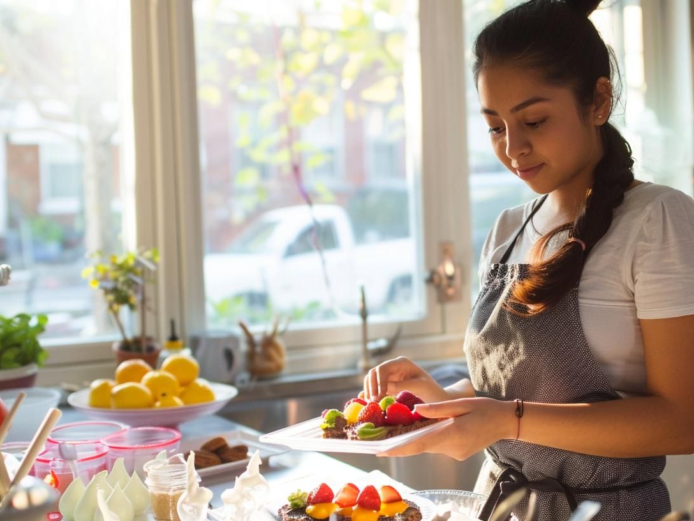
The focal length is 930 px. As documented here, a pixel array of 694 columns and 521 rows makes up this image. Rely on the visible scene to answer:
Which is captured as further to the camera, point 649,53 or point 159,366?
point 649,53

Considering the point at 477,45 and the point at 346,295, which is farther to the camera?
the point at 346,295

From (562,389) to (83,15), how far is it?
181cm

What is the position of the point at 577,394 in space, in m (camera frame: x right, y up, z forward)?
(0.37, -0.21, 1.47)

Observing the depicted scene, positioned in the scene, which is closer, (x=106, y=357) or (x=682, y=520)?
(x=682, y=520)

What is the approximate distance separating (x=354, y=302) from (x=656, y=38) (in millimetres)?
1442

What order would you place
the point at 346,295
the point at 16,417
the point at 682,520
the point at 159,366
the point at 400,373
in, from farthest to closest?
1. the point at 346,295
2. the point at 159,366
3. the point at 16,417
4. the point at 400,373
5. the point at 682,520

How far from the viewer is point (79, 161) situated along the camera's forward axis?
265 cm

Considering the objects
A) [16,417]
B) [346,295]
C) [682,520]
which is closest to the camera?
[682,520]

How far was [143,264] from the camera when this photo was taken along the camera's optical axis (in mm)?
2613

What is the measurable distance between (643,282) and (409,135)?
1.75 m

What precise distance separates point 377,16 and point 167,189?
891 mm

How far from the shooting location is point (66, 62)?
2.62 m

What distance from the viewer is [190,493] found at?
119 centimetres

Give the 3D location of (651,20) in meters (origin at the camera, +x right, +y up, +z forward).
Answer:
(1.07, 0.85, 3.25)

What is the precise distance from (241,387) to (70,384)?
46 centimetres

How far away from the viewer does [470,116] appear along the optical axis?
10.1ft

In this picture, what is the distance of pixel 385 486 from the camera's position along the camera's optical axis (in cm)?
129

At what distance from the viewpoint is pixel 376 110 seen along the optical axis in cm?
299

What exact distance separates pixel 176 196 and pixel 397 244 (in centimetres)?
75

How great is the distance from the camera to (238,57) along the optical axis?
109 inches

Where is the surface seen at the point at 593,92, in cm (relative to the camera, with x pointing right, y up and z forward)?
(39, 27, 146)

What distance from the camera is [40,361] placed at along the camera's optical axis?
2.36 meters
